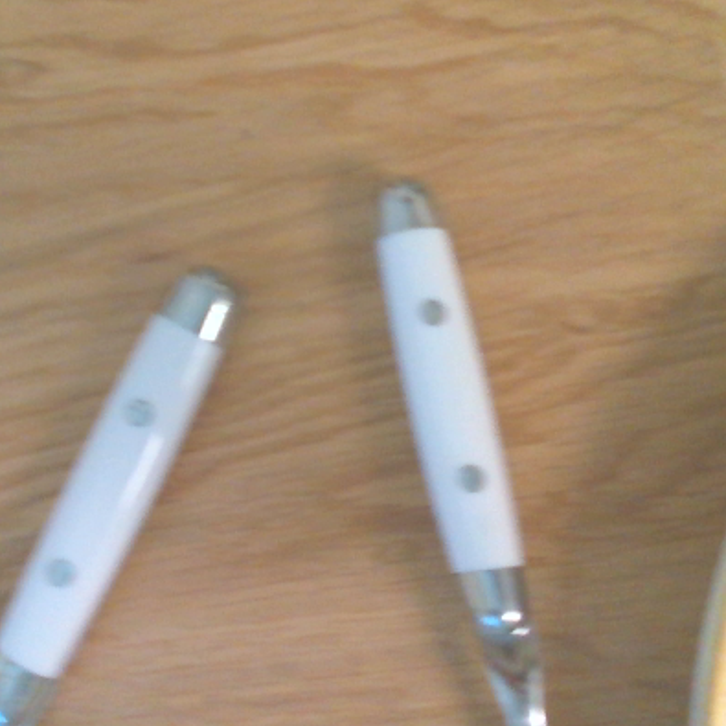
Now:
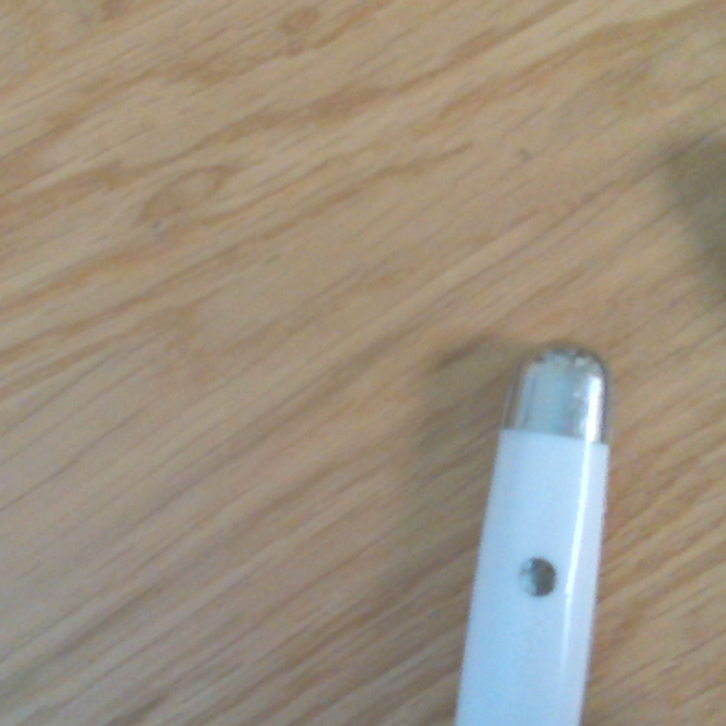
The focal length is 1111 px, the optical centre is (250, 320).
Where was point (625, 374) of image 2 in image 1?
[261, 309]
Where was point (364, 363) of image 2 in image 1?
[90, 240]
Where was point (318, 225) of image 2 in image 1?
[93, 132]
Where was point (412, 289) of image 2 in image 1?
[140, 200]
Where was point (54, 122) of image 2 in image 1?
out of view
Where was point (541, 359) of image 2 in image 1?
[198, 275]
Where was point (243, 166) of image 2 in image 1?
[55, 70]
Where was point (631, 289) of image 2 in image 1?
[280, 250]
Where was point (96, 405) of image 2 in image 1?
out of view
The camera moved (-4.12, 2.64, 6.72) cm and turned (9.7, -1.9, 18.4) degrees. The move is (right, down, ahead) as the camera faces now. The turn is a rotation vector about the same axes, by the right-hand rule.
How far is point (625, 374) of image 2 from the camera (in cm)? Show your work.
Match in image 1: (261, 309)
Lens distortion: small
With the camera's turn undone = (261, 309) rotated by (-9.7, 1.9, -18.4) degrees = (324, 487)
Shift in x = 324 - 625 = -301 px
Pixels from centre = 324 - 250 = 74 px
Depth = (focal length · move right - pixels from centre · move ahead) / shift = (1111 · (-4.12) - 74 · 6.72) / (-301) = (-4577.32 - 497.28) / (-301) = -5074.6 / (-301) = 16.9 cm
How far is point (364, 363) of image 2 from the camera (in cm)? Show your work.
Match in image 1: (90, 240)
Lens distortion: small
With the camera's turn undone = (90, 240) rotated by (-9.7, 1.9, -18.4) degrees = (139, 474)
Shift in x = 139 - 364 = -225 px
Pixels from centre = 139 - 250 = -111 px
Depth = (focal length · move right - pixels from centre · move ahead) / shift = (1111 · (-4.12) - (-111) · 6.72) / (-225) = (-4577.32 - (-745.92)) / (-225) = -3831.4 / (-225) = 17.0 cm
